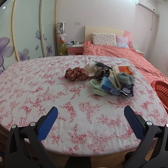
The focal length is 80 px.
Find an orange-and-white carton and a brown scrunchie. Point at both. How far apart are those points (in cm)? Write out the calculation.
Orange-and-white carton: at (126, 69), depth ≈ 33.4 cm
Brown scrunchie: at (76, 75), depth ≈ 31.8 cm
Gap across the image ≈ 21.8 cm
Depth gap = 33.4 - 31.8 = 1.6 cm
Straight-line distance = √(gap across the image² + depth gap²) = √(21.8² + 1.6²) = 21.9 cm
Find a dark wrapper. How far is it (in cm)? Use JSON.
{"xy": [127, 90], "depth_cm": 26.6}
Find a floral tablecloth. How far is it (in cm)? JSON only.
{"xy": [52, 92], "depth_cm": 27.0}
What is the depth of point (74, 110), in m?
0.224
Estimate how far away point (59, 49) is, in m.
2.069
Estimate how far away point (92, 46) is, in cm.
173.9
